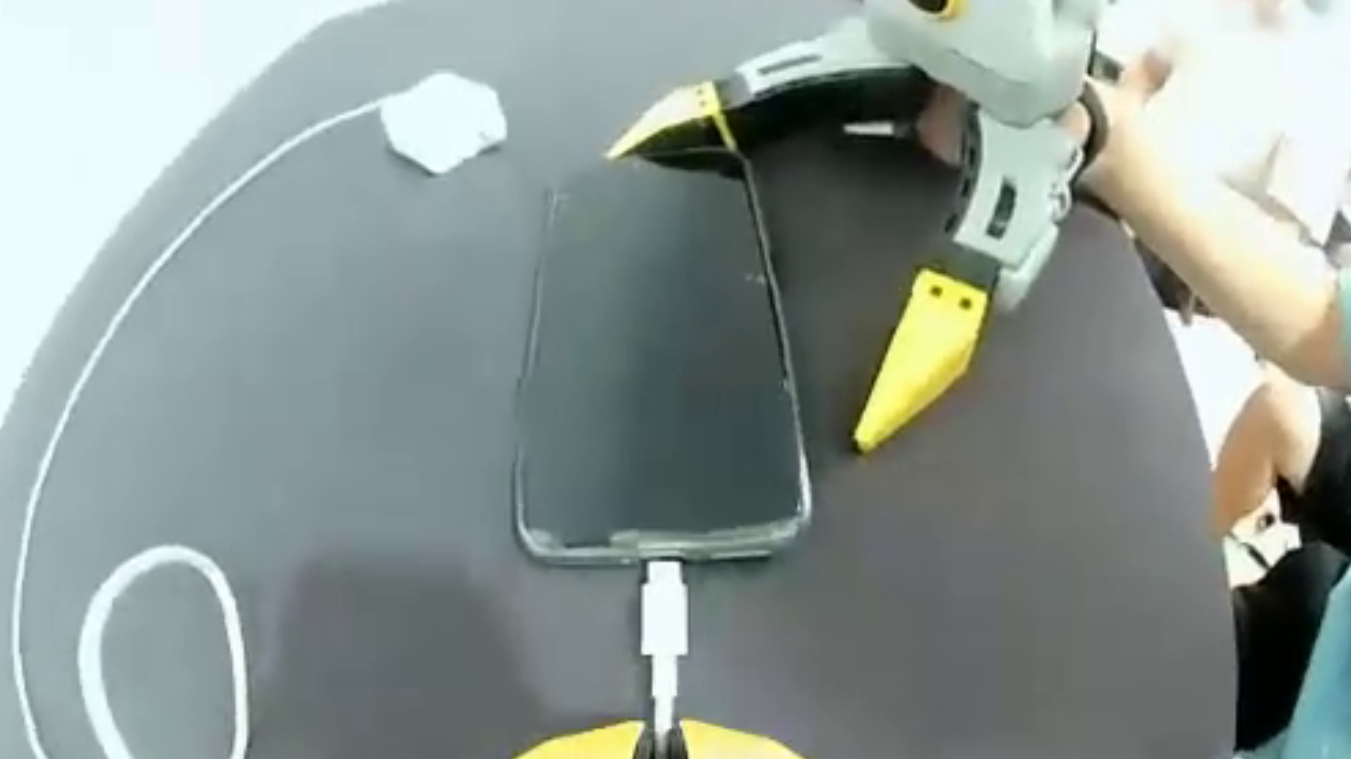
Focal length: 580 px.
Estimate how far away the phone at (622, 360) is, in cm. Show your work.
Real size ≈ 7.9 cm
Opposite edges: (527, 366), (787, 351)
Size in pixels = √((787 - 527)² + (366 - 351)²) = 260 px
Depth = focal length · real size / size in pixels = 580 · 7.9 / 260 = 17.6 cm
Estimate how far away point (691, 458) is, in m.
0.157
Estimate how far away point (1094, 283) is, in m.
0.183
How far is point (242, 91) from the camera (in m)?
0.361
